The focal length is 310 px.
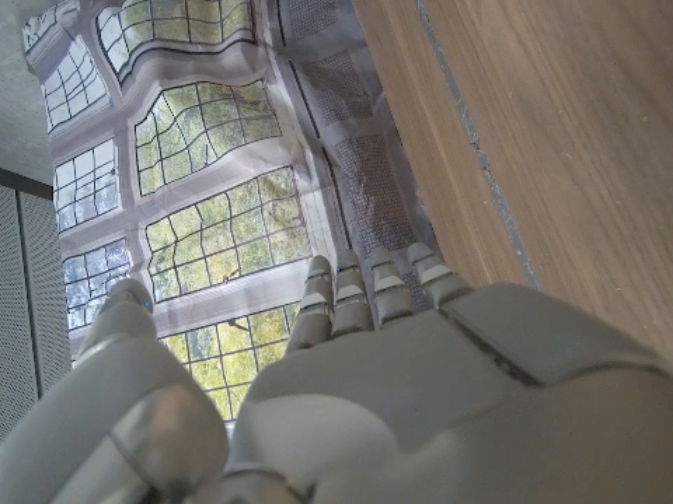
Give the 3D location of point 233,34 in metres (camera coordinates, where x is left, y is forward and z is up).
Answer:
(0.226, 0.662, 0.433)

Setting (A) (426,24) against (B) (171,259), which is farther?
(B) (171,259)

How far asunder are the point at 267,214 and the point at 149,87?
1.226ft

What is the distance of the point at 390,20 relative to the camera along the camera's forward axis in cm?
47.1

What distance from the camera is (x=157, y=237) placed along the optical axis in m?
0.611

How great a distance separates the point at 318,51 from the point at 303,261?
16.82 inches

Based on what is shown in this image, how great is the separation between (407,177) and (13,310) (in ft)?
5.011

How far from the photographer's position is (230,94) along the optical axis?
24.31 inches

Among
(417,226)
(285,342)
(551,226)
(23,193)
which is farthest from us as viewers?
(23,193)

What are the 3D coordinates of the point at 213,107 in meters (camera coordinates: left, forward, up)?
(0.241, 0.588, 0.260)

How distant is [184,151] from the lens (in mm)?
613

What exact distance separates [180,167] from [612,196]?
0.645 m

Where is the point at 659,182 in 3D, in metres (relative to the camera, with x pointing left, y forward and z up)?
(-0.151, 0.171, 0.030)

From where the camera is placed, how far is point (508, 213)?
317mm

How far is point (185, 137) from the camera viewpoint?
1.975ft

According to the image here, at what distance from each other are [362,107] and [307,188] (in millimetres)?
195

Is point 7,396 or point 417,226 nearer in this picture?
point 417,226

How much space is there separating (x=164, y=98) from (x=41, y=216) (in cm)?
122.9

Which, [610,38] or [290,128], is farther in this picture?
[290,128]

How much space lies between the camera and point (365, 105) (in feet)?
2.064

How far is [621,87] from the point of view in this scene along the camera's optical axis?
6.85 inches

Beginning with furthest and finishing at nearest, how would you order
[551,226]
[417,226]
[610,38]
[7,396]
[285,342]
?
[7,396], [417,226], [285,342], [551,226], [610,38]

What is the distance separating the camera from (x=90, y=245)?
656 millimetres
